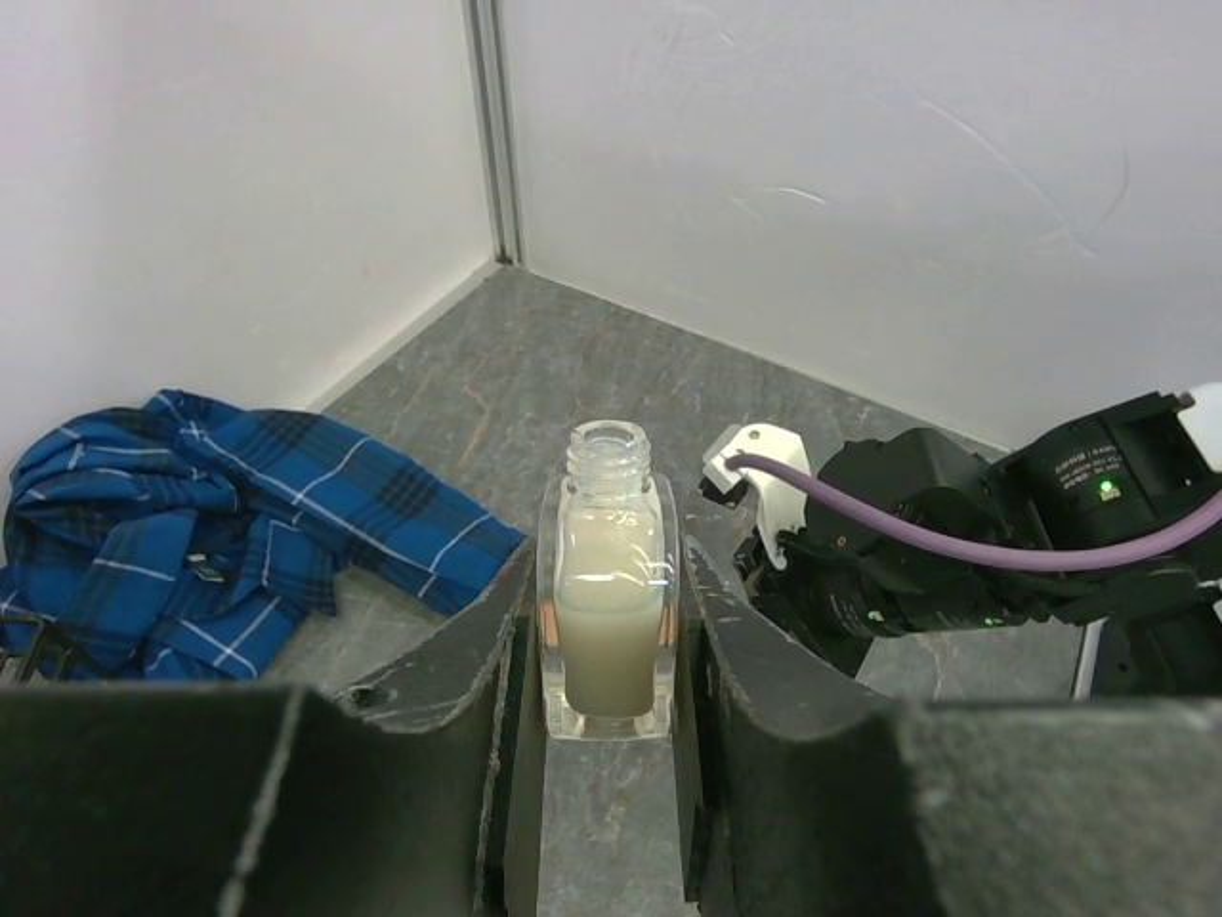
[INFO] length (the bottle at x=608, y=530): 2 inches
[INFO] closer to viewer the plaid cloth at x=184, y=526 vs the bottle at x=608, y=530: The bottle
[INFO] point-to-point distance the plaid cloth at x=184, y=526–the bottle at x=608, y=530: 20 inches
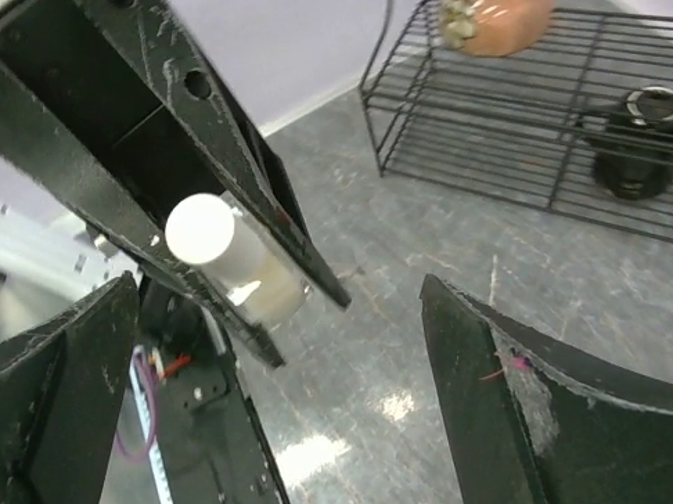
[INFO] length (the white cap at x=208, y=236): 1 inch
[INFO] closer to viewer the white cap at x=208, y=236 vs the brown round vase at x=493, y=14: The white cap
[INFO] point-to-point distance the brown round vase at x=493, y=14–the white cap at x=208, y=236: 22 inches
